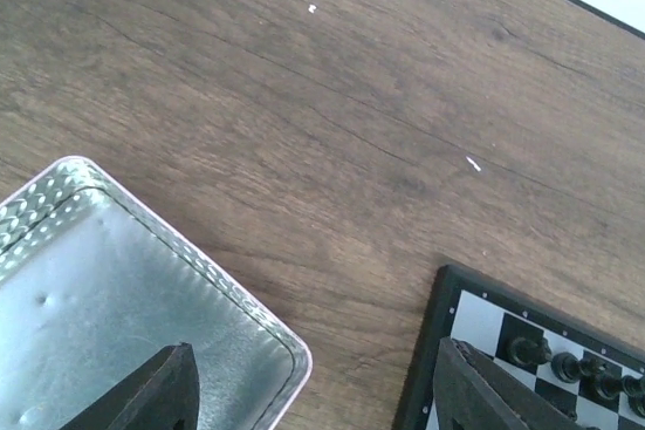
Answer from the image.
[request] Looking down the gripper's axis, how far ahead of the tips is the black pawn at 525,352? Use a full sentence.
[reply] Looking down the gripper's axis, the fingertips are behind the black pawn at 525,352 by 157 mm.
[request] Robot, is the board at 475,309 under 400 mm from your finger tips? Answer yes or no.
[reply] Yes
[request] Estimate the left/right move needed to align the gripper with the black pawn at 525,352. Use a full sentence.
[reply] The sideways correction needed to align the end effector with the black pawn at 525,352 is 136 mm to the right.
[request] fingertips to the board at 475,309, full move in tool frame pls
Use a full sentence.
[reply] Measured from the fingertips in the tool frame, the board at 475,309 lies 106 mm to the right, 120 mm down and 173 mm forward.
